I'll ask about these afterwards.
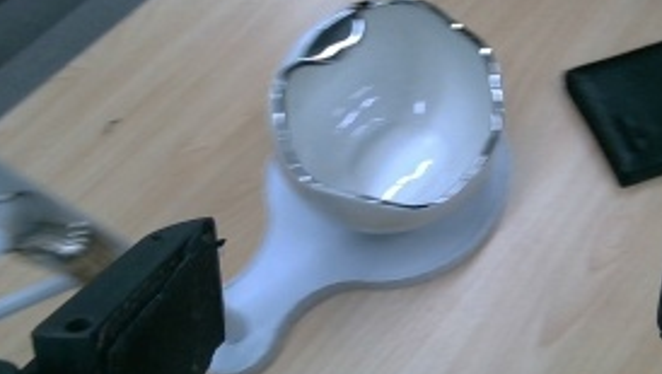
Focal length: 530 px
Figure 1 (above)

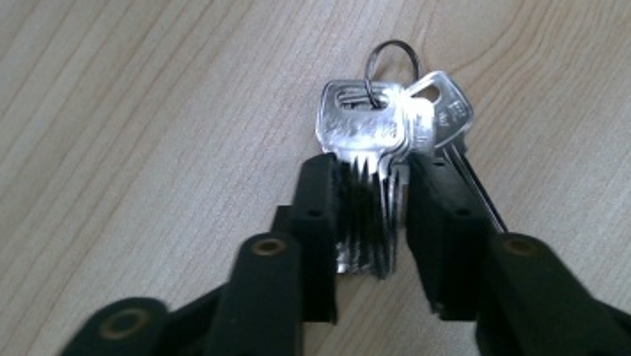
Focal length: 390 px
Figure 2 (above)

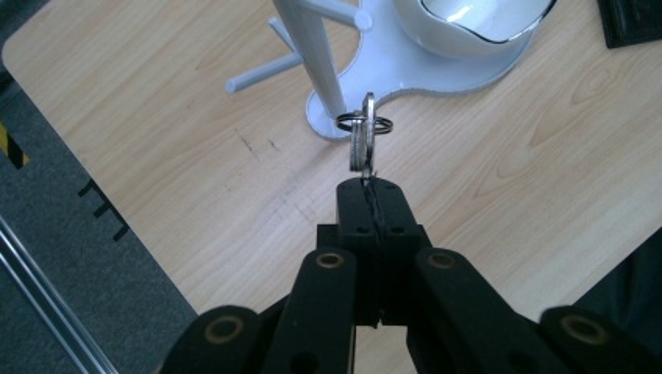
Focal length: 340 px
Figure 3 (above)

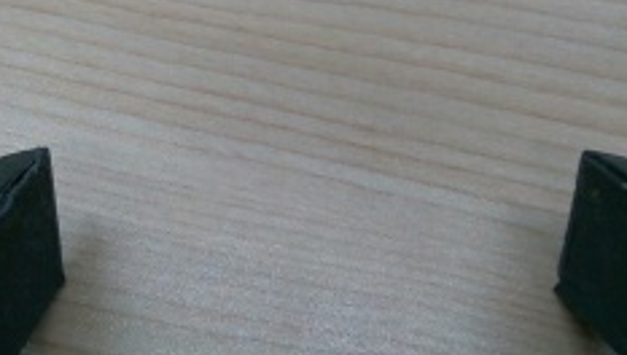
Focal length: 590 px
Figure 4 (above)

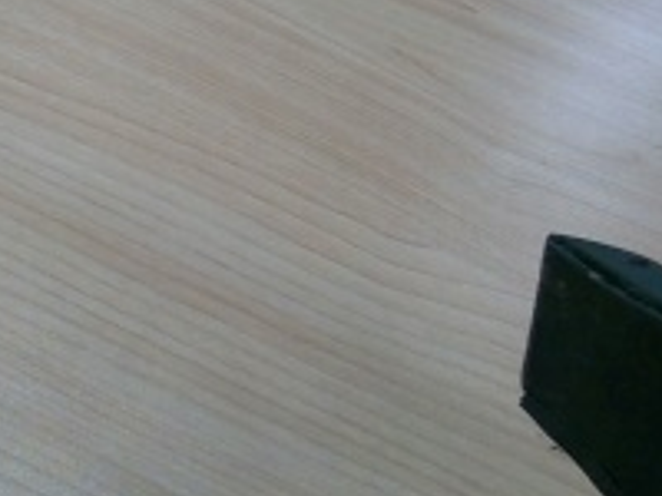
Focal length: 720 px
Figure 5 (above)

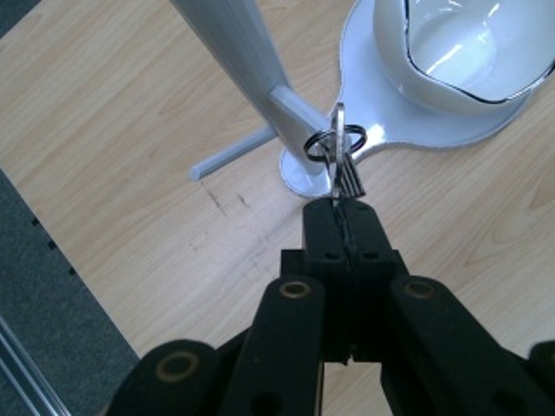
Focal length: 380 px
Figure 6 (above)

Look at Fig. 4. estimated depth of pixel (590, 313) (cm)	9.3
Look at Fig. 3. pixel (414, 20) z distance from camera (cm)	26.2
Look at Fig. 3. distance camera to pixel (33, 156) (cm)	104.3
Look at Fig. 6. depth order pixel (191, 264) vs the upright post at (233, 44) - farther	pixel (191, 264)
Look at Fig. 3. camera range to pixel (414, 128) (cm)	32.9
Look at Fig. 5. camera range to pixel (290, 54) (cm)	26.1
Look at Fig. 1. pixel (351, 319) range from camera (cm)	32.6
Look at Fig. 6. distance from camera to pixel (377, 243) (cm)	8.8
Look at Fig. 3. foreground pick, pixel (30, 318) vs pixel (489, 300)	pixel (489, 300)
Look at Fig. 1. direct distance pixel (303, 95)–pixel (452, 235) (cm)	12.5
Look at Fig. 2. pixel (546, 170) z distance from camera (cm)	10.9
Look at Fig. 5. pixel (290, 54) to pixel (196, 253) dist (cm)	10.3
